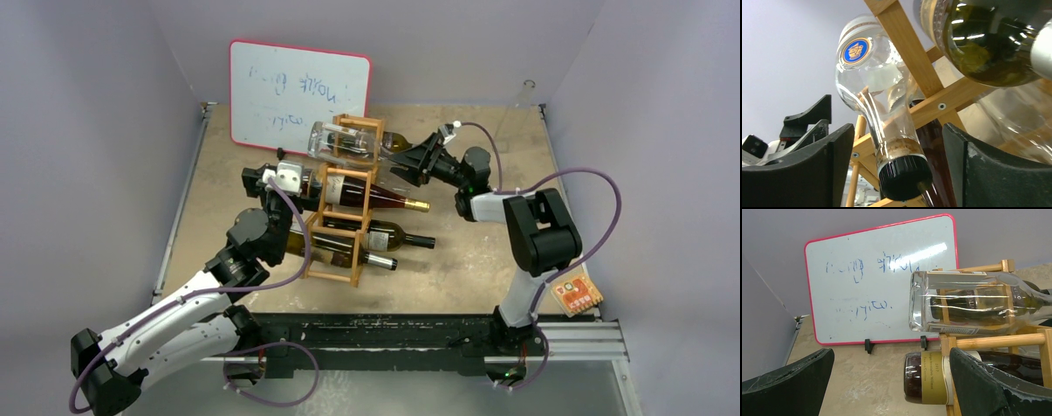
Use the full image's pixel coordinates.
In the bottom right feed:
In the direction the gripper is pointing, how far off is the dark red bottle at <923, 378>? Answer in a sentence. Depth-wise, along the approach, the dark red bottle at <923, 378> lies in front of the fingers by 3 centimeters.
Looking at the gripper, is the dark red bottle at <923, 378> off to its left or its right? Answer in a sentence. To line up with the dark red bottle at <923, 378>, the gripper must shift right.
